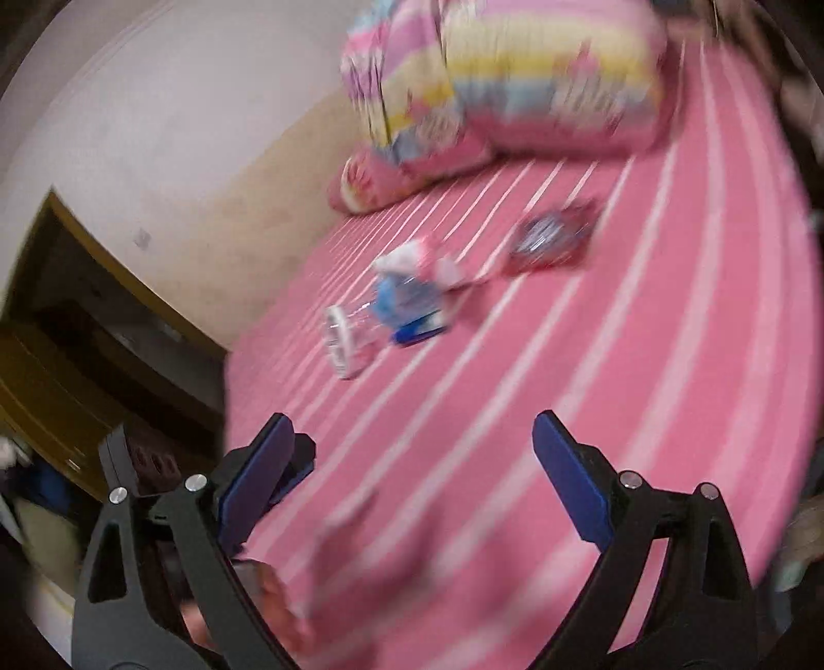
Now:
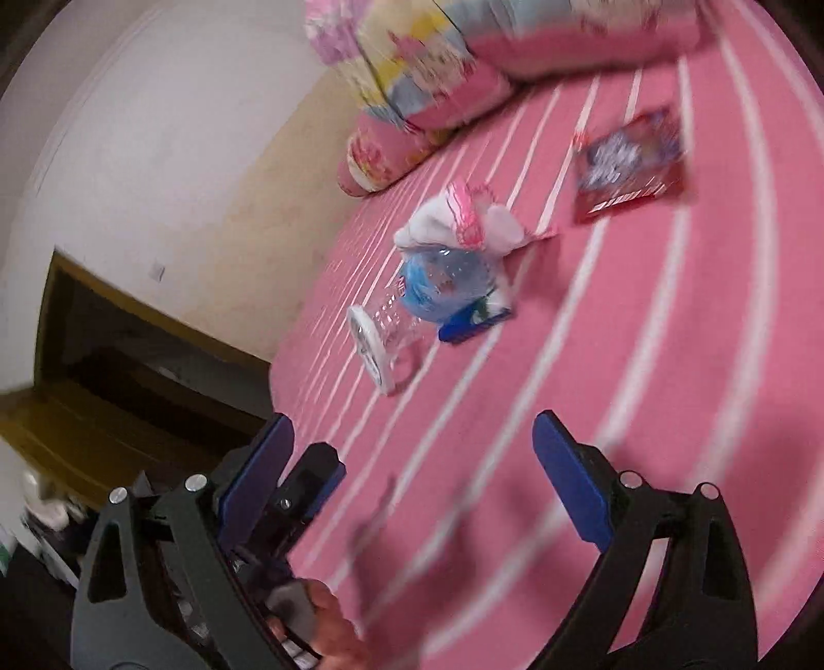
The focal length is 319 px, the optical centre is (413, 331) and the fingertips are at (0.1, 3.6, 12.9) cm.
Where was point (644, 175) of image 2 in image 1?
[559, 248]
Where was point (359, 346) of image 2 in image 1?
[328, 339]
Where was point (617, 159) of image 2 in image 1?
[544, 234]
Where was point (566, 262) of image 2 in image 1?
[490, 300]
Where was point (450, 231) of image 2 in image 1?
[413, 267]
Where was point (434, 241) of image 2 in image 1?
[402, 272]
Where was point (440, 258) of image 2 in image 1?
[403, 283]
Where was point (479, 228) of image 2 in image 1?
[432, 269]
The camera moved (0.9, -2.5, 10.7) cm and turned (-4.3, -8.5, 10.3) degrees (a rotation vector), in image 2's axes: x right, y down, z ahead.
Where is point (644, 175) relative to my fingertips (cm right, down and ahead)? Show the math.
In image 1: (559, 248)
Lens distortion: too large to triangulate
Estimated depth ≈ 16.1 cm
Right of the camera ≈ 16.5 cm
Down from the camera ≈ -11.0 cm
Offset = (right, down, depth) - fingertips = (16.5, -11.0, 16.1) - (0.1, 3.6, 12.9) = (16.4, -14.6, 3.2) cm
Would the fingertips close on that exact spot? no
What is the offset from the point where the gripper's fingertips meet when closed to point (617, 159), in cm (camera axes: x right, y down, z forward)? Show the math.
In image 1: (544, 234)
Lens distortion: too large to triangulate
Estimated depth ≈ 18.2 cm
Right of the camera ≈ 15.8 cm
Down from the camera ≈ -13.3 cm
Offset = (right, down, depth) - fingertips = (15.8, -13.3, 18.2) - (0.1, 3.6, 12.9) = (15.7, -16.9, 5.3) cm
Would the fingertips close on that exact spot? no
